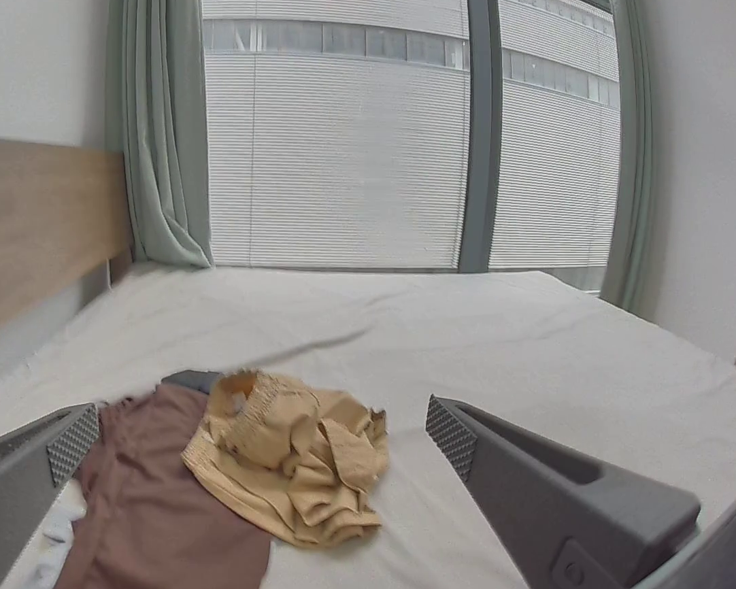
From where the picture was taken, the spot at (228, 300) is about 1.047 m away.
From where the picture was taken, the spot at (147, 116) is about 1.002 m away.
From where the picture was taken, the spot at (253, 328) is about 0.889 m away.
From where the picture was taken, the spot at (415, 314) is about 1.152 m away.
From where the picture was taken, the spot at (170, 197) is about 1.145 m away.
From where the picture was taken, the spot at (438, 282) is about 1.539 m away.
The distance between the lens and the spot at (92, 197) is 0.845 m.
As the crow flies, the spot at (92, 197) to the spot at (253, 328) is 0.676 m.
